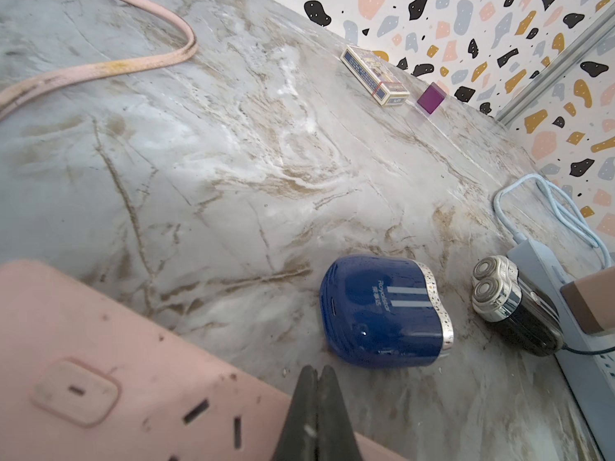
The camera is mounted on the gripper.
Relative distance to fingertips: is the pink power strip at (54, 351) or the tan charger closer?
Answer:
the pink power strip
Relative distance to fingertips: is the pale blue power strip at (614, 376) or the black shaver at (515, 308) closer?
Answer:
the black shaver
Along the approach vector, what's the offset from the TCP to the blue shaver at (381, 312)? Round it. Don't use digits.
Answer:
four centimetres
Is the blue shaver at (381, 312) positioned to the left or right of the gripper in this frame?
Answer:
right
